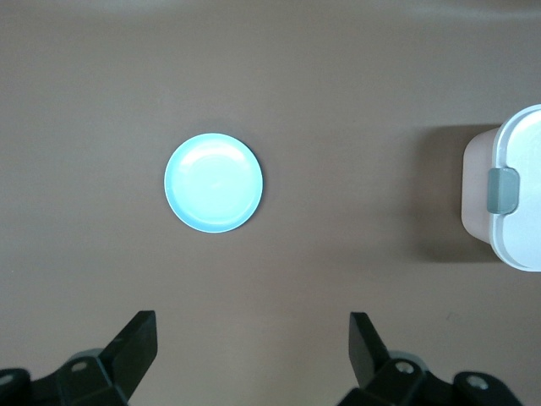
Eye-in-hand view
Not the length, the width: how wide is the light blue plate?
0.186 m
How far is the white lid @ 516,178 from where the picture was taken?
0.453 m
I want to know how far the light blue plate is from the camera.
0.623 m
